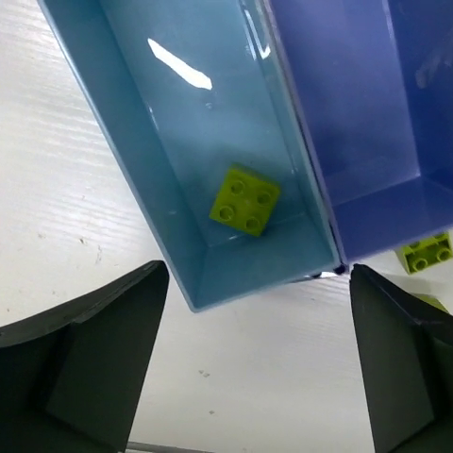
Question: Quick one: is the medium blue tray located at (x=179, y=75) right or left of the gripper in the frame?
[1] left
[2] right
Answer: 1

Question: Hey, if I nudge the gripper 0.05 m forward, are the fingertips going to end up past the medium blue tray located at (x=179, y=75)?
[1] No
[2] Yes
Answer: 1

